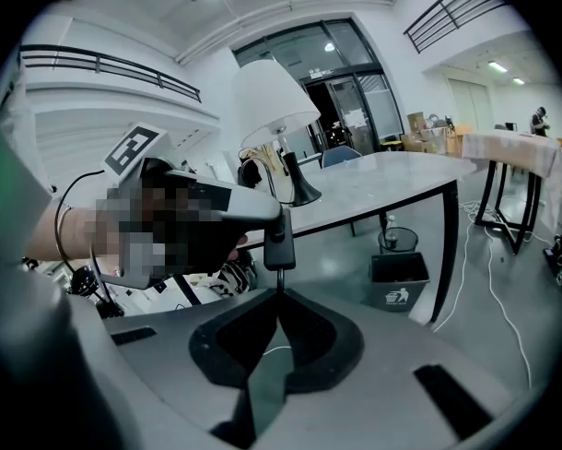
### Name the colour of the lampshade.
The lampshade is white.

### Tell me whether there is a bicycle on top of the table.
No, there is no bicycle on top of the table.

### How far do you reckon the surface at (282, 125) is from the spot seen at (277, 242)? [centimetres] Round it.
~32 cm

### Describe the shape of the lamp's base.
The lamp's base is flared, like a cone or a trumpet bell.

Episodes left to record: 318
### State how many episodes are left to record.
318 episodes

